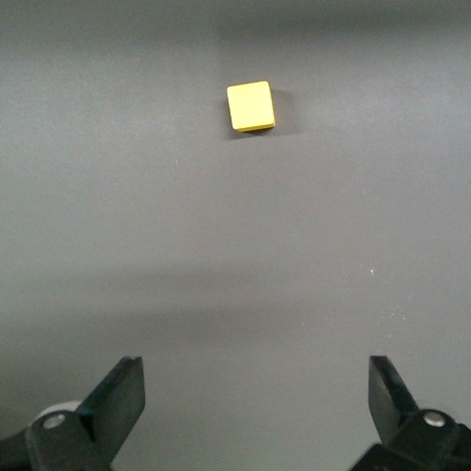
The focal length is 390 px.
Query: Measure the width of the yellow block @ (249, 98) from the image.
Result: 0.052 m.
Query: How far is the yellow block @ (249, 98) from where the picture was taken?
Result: 0.453 m.
